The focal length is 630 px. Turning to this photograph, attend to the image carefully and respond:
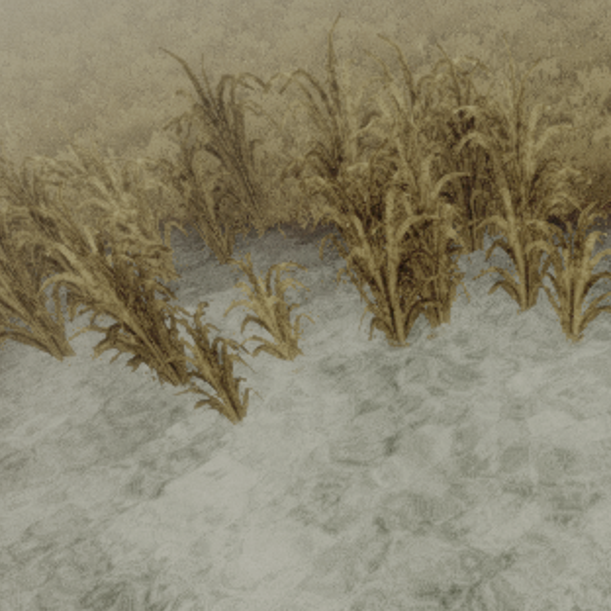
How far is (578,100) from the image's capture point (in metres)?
7.59

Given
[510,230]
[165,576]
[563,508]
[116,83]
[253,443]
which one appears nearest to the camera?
[563,508]

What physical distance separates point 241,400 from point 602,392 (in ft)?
10.2

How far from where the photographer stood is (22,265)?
6183 mm

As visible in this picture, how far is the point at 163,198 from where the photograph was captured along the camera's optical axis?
896cm

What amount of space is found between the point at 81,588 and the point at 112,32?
13106 millimetres

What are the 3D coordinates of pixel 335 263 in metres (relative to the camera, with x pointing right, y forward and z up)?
(0.38, 6.94, 0.42)

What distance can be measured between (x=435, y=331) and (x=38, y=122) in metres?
7.39

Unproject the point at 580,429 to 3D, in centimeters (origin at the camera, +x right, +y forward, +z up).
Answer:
(213, 448, -97)

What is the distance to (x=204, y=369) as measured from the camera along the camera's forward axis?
4.79 metres

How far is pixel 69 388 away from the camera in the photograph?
21.2 feet

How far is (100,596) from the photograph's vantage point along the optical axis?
4.59m

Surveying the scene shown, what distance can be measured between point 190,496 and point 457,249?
10.2 feet

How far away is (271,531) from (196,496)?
0.75 meters

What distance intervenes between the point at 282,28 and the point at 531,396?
10239 millimetres

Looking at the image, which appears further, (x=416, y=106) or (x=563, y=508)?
(x=416, y=106)

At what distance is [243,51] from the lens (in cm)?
1269

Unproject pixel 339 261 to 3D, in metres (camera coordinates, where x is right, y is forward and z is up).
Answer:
(0.42, 6.94, 0.45)

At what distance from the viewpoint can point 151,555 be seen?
4744 mm

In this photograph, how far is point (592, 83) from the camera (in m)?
7.86

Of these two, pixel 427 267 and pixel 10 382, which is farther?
pixel 10 382

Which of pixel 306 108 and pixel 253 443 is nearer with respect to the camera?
pixel 253 443

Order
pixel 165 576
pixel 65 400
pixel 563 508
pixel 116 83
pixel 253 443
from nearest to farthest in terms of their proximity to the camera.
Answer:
pixel 563 508, pixel 165 576, pixel 253 443, pixel 65 400, pixel 116 83
